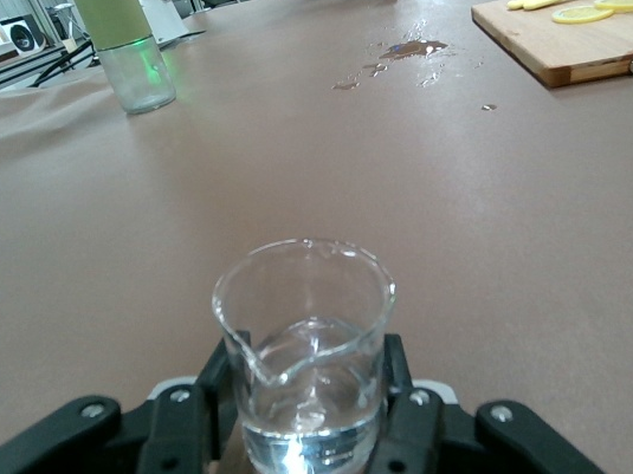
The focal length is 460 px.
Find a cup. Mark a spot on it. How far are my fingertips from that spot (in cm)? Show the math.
Where the fingertips would meet: at (314, 358), depth ≈ 16.4 cm
Cup: at (303, 307), depth ≈ 18.1 cm
Ahead = object depth − fingertip depth = 18.1 − 16.4 = 1.7 cm
Right of the fingertips ≈ -0.6 cm
Down from the fingertips ≈ -1.4 cm
Straight-line distance = √(ahead² + right² + down²) = √(1.7² + (-0.6)² + (-1.4)²) = 2.3 cm
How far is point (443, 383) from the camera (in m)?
0.160
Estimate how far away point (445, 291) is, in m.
0.198
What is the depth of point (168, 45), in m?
1.077
